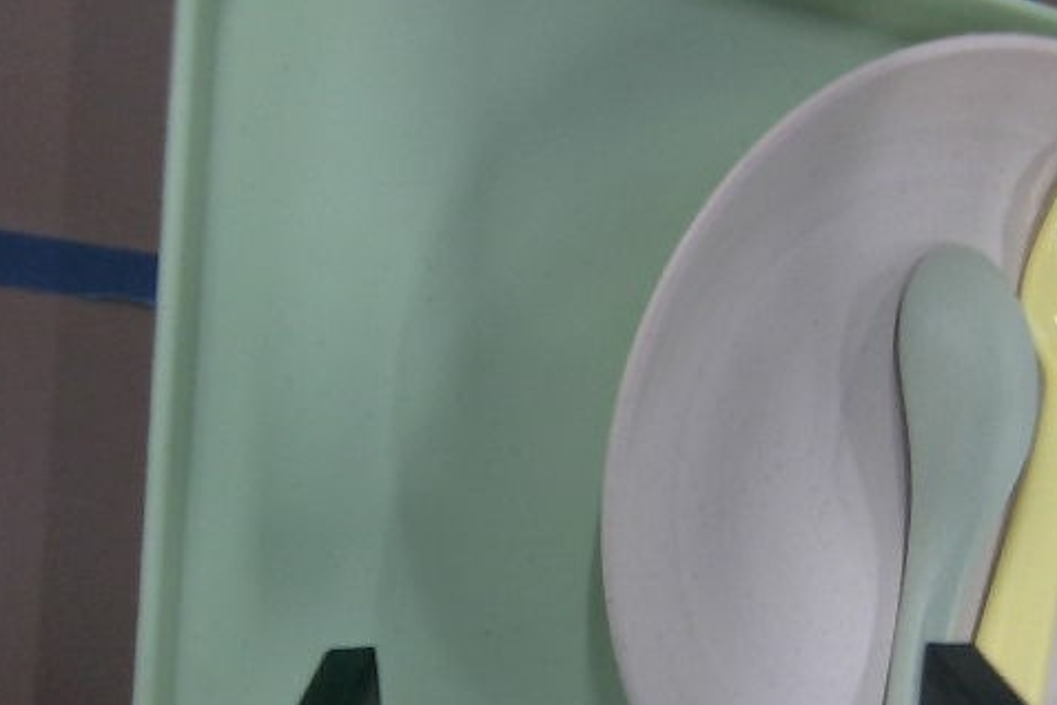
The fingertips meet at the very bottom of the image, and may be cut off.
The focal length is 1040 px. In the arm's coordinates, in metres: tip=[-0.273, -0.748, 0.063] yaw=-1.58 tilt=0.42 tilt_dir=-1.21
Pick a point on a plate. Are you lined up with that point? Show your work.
Plate: at (756, 460)
Where the gripper would land: (534, 616)
Gap right in the picture ≈ 0.049 m
Gap up in the picture ≈ 0.030 m
Picture right, in the arm's axes = (cos(yaw), sin(yaw)) = (cos(-1.58), sin(-1.58)) = (-0.009, -1.000)
Picture up, in the arm's axes = (-sin(yaw), cos(yaw)) = (1.000, -0.009)
Move = gap right × picture right + gap up × picture up = 0.049 × (-0.009, -1.000) + 0.030 × (1.000, -0.009) = (0.030, -0.049) m
Goal = tip + move = (-0.273, -0.748) + (0.030, -0.049) = (-0.243, -0.797) m
Distance to move = √(0.030² + (-0.049)²) = 0.057 m
Lined up (within 0.02 m)? 0.057 ≥ 0.02, so no
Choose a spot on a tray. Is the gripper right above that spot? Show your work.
Tray: at (455, 127)
Where the gripper would land: (534, 616)
Gap right in the picture ≈ -0.016 m
Gap up in the picture ≈ 0.096 m
Picture right, in the arm's axes = (cos(yaw), sin(yaw)) = (cos(-1.58), sin(-1.58)) = (-0.009, -1.000)
Picture up, in the arm's axes = (-sin(yaw), cos(yaw)) = (1.000, -0.009)
Move = gap right × picture right + gap up × picture up = -0.016 × (-0.009, -1.000) + 0.096 × (1.000, -0.009) = (0.096, 0.015) m
Goal = tip + move = (-0.273, -0.748) + (0.096, 0.015) = (-0.177, -0.733) m
Distance to move = √(0.096² + 0.015²) = 0.097 m
Lined up (within 0.02 m)? 0.097 ≥ 0.02, so no
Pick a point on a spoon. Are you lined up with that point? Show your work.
Spoon: at (967, 360)
Where the gripper would land: (534, 616)
Gap right in the picture ≈ 0.092 m
Gap up in the picture ≈ 0.051 m
Picture right, in the arm's axes = (cos(yaw), sin(yaw)) = (cos(-1.58), sin(-1.58)) = (-0.009, -1.000)
Picture up, in the arm's axes = (-sin(yaw), cos(yaw)) = (1.000, -0.009)
Move = gap right × picture right + gap up × picture up = 0.092 × (-0.009, -1.000) + 0.051 × (1.000, -0.009) = (0.050, -0.092) m
Goal = tip + move = (-0.273, -0.748) + (0.050, -0.092) = (-0.223, -0.840) m
Distance to move = √(0.050² + (-0.092)²) = 0.105 m
Lined up (within 0.02 m)? 0.105 ≥ 0.02, so no
